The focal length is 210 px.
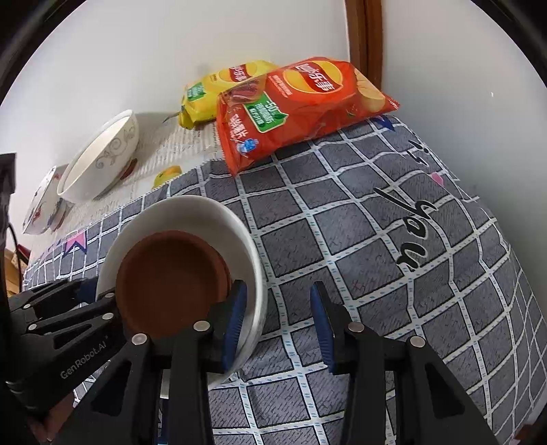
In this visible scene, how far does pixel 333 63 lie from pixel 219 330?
26.5cm

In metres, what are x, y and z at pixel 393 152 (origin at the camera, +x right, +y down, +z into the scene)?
(0.120, -0.084, 0.185)

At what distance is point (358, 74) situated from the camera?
17.2 cm

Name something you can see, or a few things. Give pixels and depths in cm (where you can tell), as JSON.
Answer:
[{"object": "small flowered bowl", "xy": [44, 202]}, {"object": "brown dish", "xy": [168, 277], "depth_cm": 11.7}]

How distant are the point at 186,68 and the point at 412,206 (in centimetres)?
41.4

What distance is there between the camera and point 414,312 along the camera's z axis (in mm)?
116

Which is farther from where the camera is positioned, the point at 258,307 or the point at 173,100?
the point at 173,100

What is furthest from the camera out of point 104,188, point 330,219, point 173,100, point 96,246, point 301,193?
point 173,100

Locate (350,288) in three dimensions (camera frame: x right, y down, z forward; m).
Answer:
(0.046, 0.035, 0.125)

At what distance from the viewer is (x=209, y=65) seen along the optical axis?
0.283m

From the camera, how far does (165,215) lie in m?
0.131

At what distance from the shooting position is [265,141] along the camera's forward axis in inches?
6.86

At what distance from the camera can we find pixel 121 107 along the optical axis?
0.275 m

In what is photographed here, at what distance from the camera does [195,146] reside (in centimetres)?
25.1

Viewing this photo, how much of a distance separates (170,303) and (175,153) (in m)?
0.222

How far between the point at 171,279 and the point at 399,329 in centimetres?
15.2

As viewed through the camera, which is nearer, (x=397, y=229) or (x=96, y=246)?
(x=397, y=229)

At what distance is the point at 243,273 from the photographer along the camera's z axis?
4.74 inches
